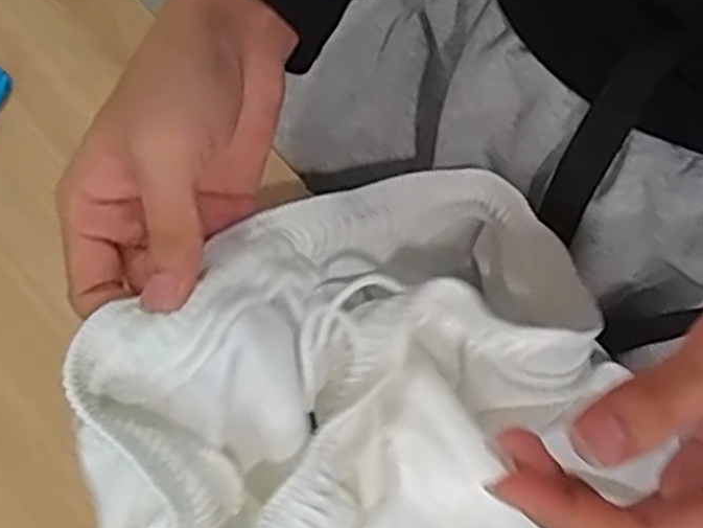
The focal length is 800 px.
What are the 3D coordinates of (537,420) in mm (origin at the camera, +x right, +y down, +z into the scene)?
(104, 88, 443)

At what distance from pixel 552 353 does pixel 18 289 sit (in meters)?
0.326

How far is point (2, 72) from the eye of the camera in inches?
20.90

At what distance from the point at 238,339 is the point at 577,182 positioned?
0.663 feet

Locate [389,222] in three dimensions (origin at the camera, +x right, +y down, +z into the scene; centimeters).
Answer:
(2.2, -2.3, 45.4)

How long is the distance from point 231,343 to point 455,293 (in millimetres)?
115

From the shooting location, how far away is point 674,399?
0.246 meters

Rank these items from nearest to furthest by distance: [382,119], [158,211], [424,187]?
[158,211] → [424,187] → [382,119]

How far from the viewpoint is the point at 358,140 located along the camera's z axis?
20.99 inches

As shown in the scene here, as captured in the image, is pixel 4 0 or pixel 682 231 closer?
pixel 682 231

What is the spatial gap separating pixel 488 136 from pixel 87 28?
0.915 feet

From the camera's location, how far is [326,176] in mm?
544

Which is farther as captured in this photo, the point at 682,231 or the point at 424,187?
the point at 424,187

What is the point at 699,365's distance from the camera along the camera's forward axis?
0.822 feet

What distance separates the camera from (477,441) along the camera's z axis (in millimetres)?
396

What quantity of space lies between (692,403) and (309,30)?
26.6 centimetres

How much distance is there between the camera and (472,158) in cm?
47.4

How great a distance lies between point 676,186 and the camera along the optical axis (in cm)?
39.6

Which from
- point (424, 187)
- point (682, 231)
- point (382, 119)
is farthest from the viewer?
point (382, 119)

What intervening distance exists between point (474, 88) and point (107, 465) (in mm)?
272

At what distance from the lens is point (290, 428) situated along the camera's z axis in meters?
0.358

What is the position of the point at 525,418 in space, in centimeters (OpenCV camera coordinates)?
(9.8, 8.7, 44.5)

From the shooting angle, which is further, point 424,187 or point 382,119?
point 382,119
